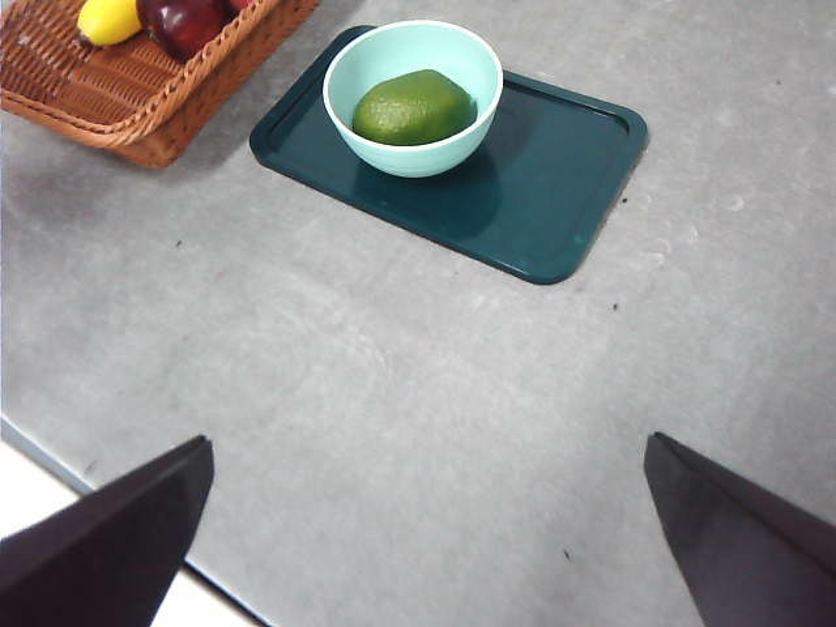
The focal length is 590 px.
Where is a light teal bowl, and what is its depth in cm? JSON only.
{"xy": [412, 156], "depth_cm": 37.6}
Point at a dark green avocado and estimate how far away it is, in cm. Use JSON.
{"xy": [414, 107], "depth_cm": 39.2}
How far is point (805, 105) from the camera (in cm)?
44.0
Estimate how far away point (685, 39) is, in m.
0.482
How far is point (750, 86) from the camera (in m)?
0.453
